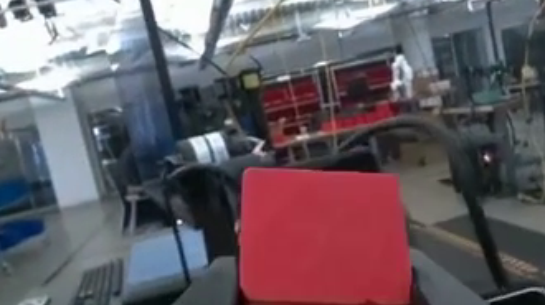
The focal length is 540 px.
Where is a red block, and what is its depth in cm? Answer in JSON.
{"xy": [324, 271], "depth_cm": 9.1}
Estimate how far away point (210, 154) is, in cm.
48.7
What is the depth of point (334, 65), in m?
5.222
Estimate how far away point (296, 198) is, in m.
0.095
